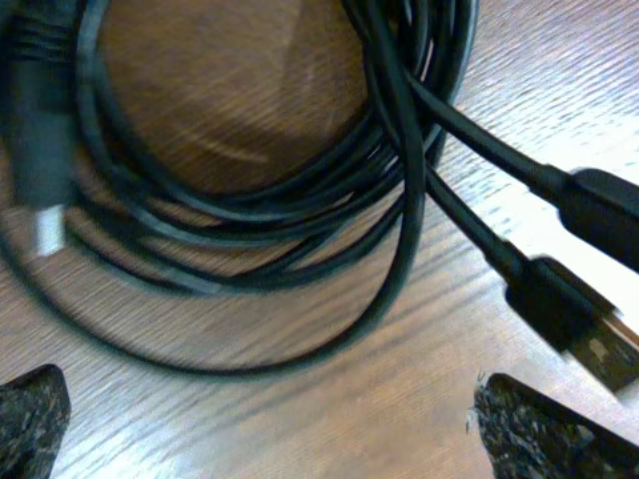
Q1. Work out which of the spot at 105,397 and the spot at 132,55 is closer to the camera. Format: JSON
A1. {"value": "spot at 132,55"}

Q2. Work out which of the spot at 292,25 and the spot at 575,84 is closer to the camera. Format: JSON
A2. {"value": "spot at 292,25"}

Q3. Work out which of the spot at 17,164 and the spot at 477,334 is closer to the camera. Format: JSON
A3. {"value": "spot at 17,164"}

Q4. Depth of the spot at 123,65 from the viewer? Report lengths in cm. Format: JSON
A4. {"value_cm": 12.4}

